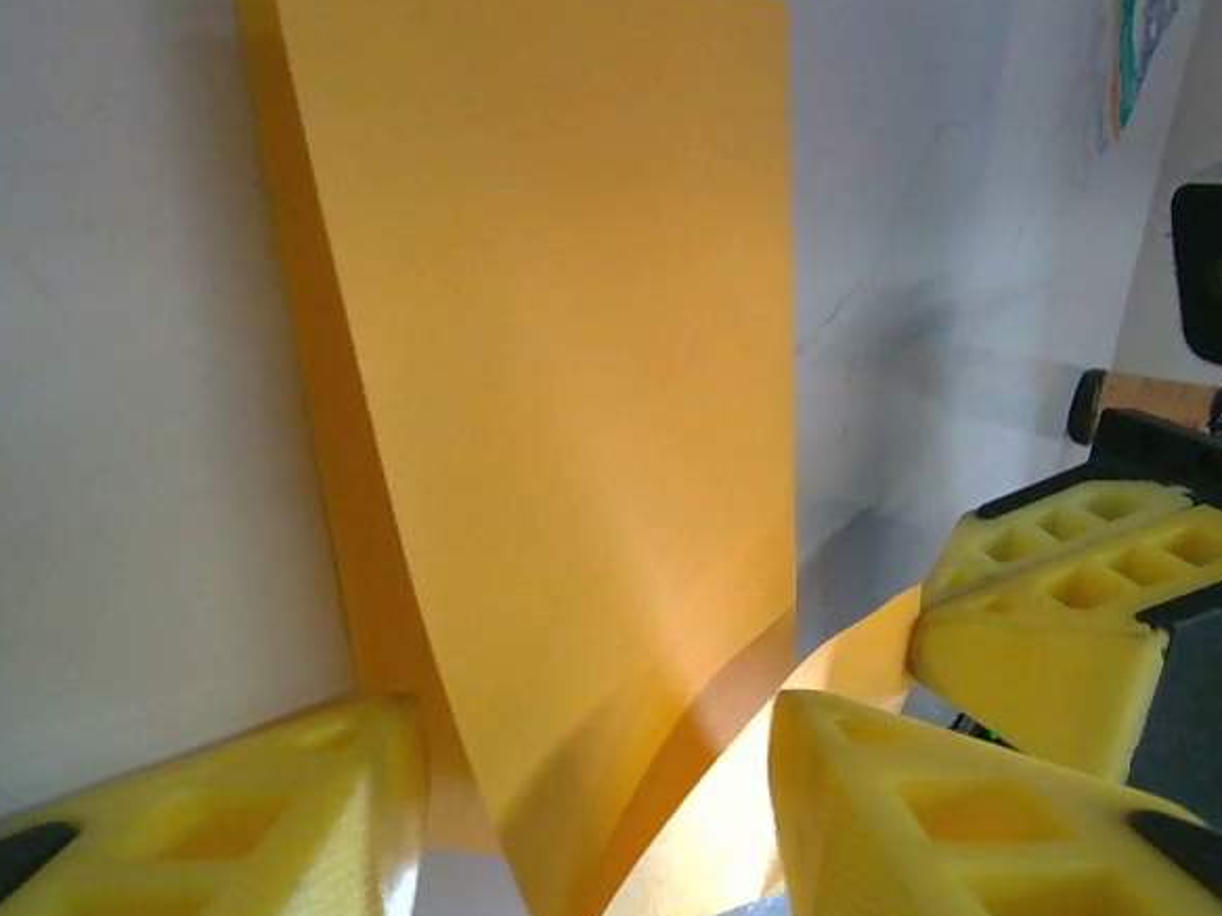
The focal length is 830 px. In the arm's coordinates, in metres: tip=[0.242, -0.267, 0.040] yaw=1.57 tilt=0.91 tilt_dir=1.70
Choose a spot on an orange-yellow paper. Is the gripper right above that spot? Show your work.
Orange-yellow paper: at (543, 292)
Where the gripper would land: (514, 689)
Error right in the picture: about 0.012 m
Error up in the picture: about 0.046 m
Picture right, in the arm's axes = (cos(yaw), sin(yaw)) = (cos(1.57), sin(1.57)) = (0.001, 1.000)
Picture up, in the arm's axes = (-sin(yaw), cos(yaw)) = (-1.000, 0.001)
Move = error right * picture right + error up * picture up = 0.012 * (0.001, 1.000) + 0.046 * (-1.000, 0.001) = (-0.046, 0.012) m
Goal = tip + move = (0.242, -0.267) + (-0.046, 0.012) = (0.196, -0.255) m
Distance to move = sqrt((-0.046)^2 + 0.012^2) = 0.048 m
Lined up (within 0.02 m)? 0.048 >= 0.02, so no
